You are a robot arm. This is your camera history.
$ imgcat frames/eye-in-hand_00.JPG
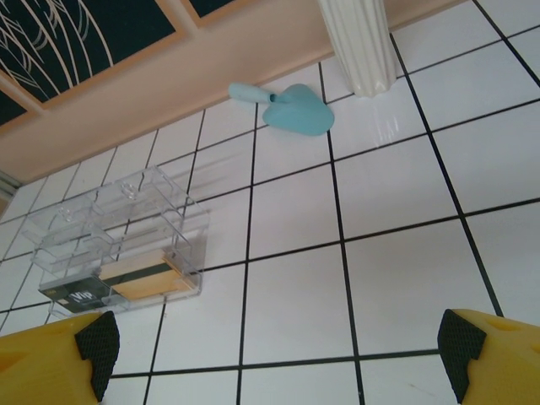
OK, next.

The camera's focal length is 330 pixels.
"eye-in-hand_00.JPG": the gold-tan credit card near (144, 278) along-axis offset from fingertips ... 8.0 in
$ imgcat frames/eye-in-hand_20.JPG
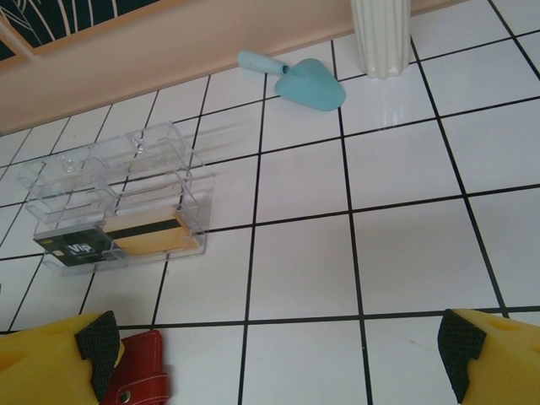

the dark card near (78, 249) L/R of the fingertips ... Left
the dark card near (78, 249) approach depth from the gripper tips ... 9.6 in
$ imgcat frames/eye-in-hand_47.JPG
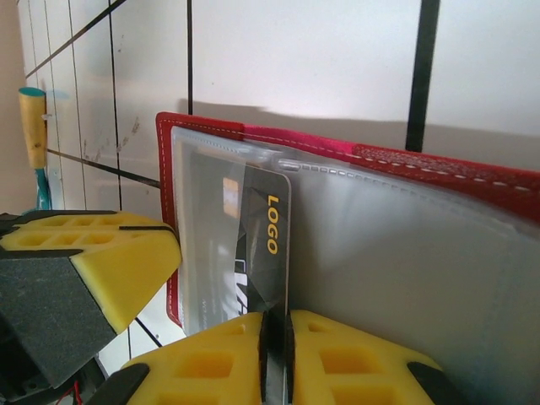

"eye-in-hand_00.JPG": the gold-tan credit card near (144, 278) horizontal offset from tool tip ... Left 5.2 in
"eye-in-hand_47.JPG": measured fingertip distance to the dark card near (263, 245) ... 0.9 in
